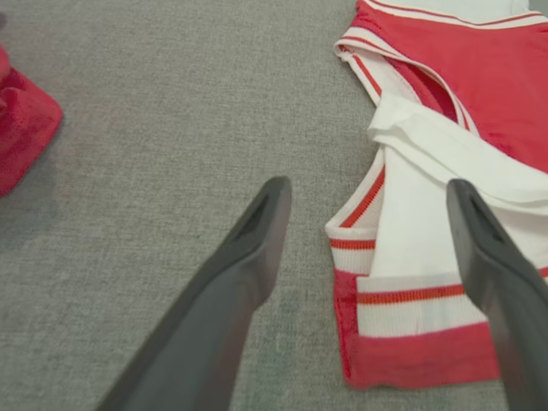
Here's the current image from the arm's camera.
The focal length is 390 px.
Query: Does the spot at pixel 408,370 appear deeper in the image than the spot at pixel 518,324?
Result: yep
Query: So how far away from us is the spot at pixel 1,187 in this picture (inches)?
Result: The camera is 6.7 inches from the spot at pixel 1,187.
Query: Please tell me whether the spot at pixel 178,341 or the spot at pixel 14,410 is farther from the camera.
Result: The spot at pixel 14,410, it's more distant.
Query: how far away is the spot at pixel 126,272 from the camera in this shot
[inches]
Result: The depth is 6.1 inches.
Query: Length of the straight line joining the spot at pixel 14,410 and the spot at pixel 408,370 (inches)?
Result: Somewhere around 4.7 inches.
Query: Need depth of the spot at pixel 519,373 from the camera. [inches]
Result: Its depth is about 2.3 inches.
